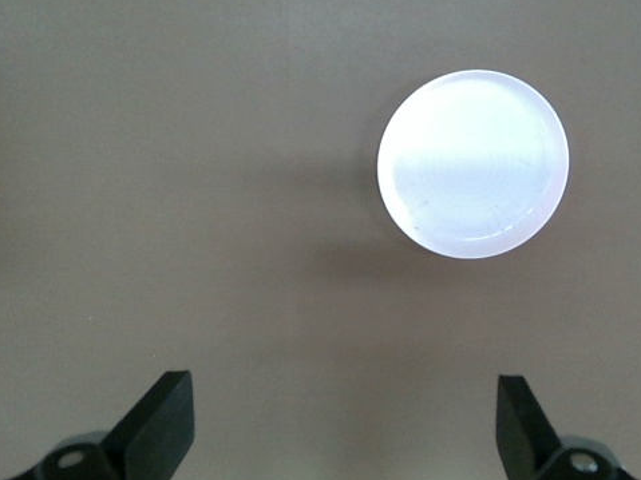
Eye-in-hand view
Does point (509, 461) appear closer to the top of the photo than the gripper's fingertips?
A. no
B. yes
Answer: A
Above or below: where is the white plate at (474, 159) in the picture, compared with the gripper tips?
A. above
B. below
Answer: A
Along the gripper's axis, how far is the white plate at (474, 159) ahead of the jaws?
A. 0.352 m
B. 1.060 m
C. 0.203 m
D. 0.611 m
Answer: A
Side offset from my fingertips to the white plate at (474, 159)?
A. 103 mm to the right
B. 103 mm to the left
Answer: A
